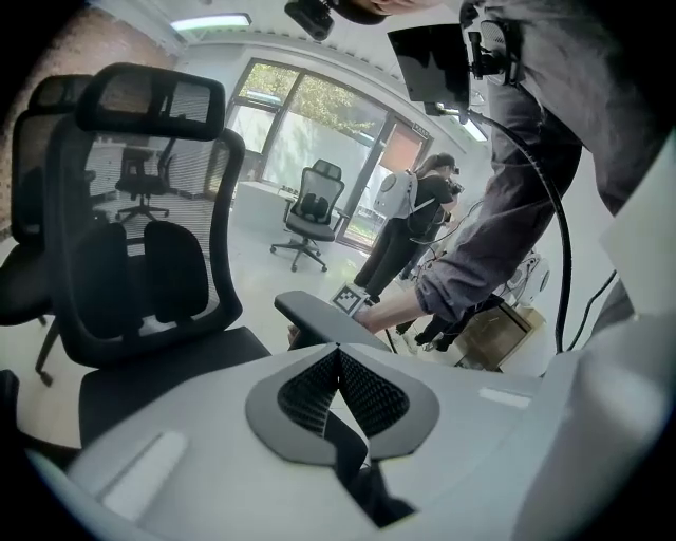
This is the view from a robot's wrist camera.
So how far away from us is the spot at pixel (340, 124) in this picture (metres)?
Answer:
Approximately 2.062 m.
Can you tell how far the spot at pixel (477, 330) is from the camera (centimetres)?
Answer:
Approximately 127.0 cm.
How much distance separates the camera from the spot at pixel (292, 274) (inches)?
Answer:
Approximately 59.0 in.
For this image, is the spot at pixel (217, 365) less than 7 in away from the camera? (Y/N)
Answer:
N.
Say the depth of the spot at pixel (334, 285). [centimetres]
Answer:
Approximately 163.5 cm.
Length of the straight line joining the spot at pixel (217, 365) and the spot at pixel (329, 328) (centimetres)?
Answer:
Approximately 29.2 cm.
